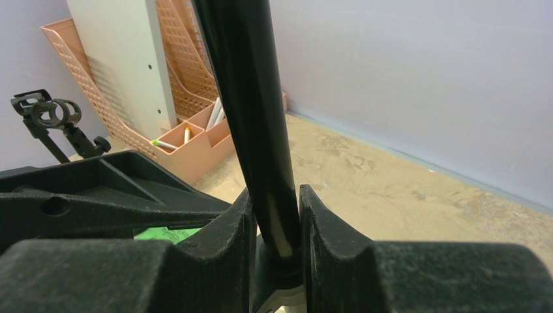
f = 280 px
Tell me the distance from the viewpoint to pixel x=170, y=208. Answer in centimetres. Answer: 14.3 centimetres.
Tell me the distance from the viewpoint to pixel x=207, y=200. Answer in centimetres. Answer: 15.8 centimetres.
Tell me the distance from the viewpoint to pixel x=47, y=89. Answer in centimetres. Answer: 63.3 centimetres.
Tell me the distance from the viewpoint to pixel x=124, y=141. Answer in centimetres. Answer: 63.9 centimetres.
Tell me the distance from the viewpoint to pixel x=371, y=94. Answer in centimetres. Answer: 55.3 centimetres.
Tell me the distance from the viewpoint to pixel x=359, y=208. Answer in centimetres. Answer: 46.7 centimetres.
